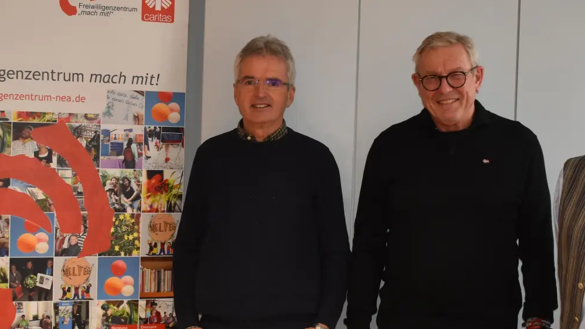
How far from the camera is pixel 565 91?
8.58 feet

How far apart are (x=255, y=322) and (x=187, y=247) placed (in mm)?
369

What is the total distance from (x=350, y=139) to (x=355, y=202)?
0.88ft

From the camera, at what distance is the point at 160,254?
2.50 metres

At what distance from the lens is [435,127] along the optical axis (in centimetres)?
198

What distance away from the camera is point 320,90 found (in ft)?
8.41

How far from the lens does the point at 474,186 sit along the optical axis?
6.12 ft

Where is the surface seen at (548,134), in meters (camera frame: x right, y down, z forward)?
(1.07, -0.12, 2.61)

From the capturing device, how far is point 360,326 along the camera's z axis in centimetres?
196

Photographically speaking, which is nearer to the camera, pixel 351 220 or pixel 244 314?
pixel 244 314

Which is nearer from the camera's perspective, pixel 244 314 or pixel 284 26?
pixel 244 314

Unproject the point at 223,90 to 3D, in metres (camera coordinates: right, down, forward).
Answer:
(-0.29, -0.31, 2.54)

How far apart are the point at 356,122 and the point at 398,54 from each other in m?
0.33

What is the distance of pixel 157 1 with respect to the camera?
99.0 inches

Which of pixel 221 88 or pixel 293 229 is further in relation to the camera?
pixel 221 88

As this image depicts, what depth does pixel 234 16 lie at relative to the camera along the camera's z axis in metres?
2.54

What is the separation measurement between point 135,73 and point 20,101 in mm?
473

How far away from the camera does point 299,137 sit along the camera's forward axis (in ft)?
7.05

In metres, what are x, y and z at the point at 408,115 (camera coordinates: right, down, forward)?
(0.49, -0.20, 2.60)

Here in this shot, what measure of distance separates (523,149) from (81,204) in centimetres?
166

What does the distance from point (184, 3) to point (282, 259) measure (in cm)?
121
